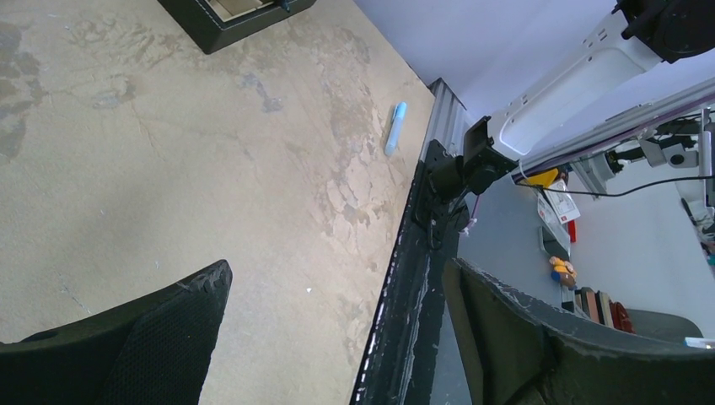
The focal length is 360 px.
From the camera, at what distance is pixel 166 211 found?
319 millimetres

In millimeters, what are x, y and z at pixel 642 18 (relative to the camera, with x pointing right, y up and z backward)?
(265, 177, -339)

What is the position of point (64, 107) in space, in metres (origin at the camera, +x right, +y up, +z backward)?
(-0.243, 0.080, -0.291)

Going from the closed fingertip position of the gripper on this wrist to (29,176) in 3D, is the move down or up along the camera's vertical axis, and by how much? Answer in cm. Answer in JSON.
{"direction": "up", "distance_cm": 4.6}

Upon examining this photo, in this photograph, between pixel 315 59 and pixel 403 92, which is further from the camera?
pixel 403 92

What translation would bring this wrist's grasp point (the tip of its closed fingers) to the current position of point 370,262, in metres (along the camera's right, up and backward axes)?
(0.018, -0.049, -0.323)

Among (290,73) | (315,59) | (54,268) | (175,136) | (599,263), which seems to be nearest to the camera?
(54,268)

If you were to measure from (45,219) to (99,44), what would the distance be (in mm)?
172

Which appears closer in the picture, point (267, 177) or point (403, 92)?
point (267, 177)

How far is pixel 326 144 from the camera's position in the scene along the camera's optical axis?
490 mm

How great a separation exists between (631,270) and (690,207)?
80.3 centimetres

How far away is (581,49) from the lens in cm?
40.7

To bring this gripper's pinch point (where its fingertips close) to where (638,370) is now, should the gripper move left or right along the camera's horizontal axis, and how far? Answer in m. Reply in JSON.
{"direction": "right", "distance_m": 0.048}

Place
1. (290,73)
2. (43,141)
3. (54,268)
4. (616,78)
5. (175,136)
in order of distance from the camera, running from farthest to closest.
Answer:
(290,73), (616,78), (175,136), (43,141), (54,268)

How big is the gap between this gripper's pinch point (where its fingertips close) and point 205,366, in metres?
0.061

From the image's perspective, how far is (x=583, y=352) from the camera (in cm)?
6.6

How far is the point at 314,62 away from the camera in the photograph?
0.530m

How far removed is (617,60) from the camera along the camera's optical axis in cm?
37.3

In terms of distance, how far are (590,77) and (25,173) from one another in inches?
20.78

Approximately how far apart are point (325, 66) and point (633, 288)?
105.16 inches

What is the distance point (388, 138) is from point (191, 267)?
1.224ft

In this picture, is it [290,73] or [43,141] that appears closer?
[43,141]

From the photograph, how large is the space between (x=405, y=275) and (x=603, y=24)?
1.223ft

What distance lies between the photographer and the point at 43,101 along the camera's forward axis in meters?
0.283

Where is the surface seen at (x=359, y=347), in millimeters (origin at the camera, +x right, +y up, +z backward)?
(-4, -161, -414)

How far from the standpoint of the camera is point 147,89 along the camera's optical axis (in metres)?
0.344

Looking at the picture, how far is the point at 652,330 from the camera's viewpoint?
211.1 centimetres
